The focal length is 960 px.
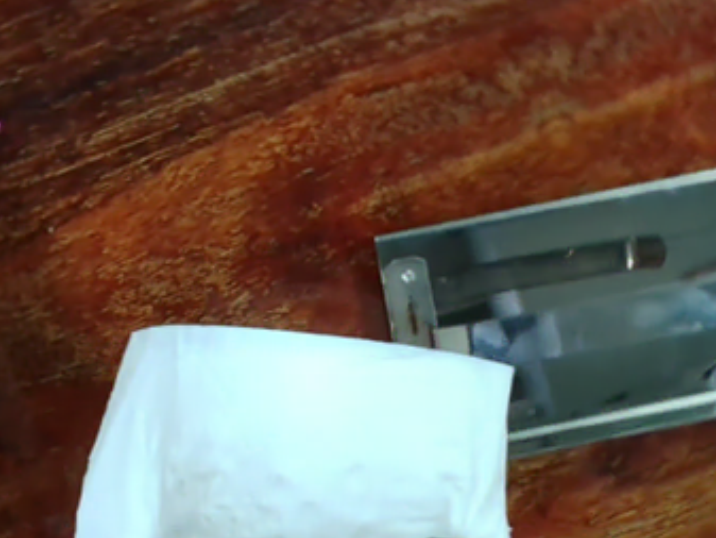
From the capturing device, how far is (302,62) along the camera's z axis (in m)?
0.405

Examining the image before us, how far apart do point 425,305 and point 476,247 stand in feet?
0.106

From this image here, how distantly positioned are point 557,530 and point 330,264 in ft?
0.496

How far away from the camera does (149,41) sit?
1.314ft

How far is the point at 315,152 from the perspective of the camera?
0.406 meters

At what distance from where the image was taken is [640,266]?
0.410 metres

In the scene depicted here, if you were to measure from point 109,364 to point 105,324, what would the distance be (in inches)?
0.68

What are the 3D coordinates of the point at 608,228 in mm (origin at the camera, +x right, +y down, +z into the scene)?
(105, -17, 409)

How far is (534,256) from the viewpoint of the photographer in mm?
407

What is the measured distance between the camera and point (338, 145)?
16.00 inches

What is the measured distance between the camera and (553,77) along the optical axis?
0.411 meters

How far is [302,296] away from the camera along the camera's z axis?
40.7 cm

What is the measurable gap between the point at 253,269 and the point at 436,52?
0.119m

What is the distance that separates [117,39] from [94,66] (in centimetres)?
1.5

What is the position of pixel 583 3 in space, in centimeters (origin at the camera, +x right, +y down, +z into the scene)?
(9.3, -11.0, 41.0)

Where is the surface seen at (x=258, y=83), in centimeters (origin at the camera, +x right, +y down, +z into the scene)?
(-4.2, -7.7, 40.4)

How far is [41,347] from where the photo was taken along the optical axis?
40.1cm

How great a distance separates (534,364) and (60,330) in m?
0.201
